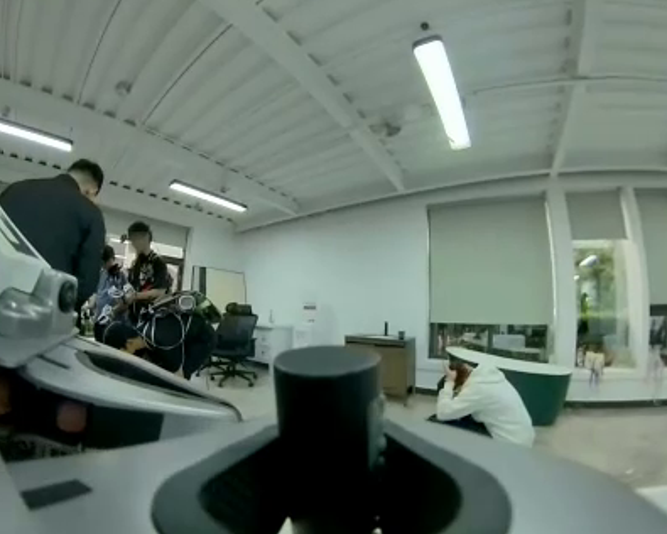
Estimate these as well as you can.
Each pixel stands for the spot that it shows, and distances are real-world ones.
distance between the spot at pixel (x=483, y=332) and the spot at pixel (x=468, y=359): 0.81 m
lens-to-spot at pixel (x=355, y=151) distance: 2.78 m
the spot at pixel (x=287, y=274) depth estimate: 4.37 m
the spot at pixel (x=287, y=274) / the spot at pixel (x=184, y=92) distance: 3.09 m
the spot at pixel (x=184, y=92) z-depth: 1.82 m
the spot at pixel (x=247, y=397) z distance from camera: 2.58 m
